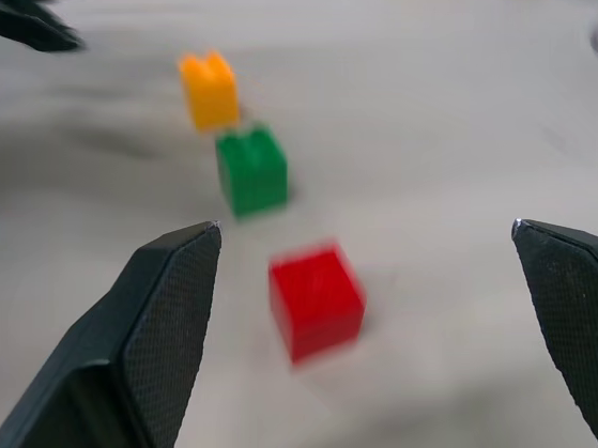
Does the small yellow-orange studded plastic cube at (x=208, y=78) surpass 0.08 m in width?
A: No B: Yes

A: No

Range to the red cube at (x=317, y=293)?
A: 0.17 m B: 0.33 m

A: 0.17 m

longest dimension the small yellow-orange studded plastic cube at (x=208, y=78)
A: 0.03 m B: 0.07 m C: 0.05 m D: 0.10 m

C: 0.05 m

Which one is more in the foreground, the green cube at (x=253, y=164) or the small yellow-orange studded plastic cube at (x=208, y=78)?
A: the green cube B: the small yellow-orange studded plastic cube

A: the green cube

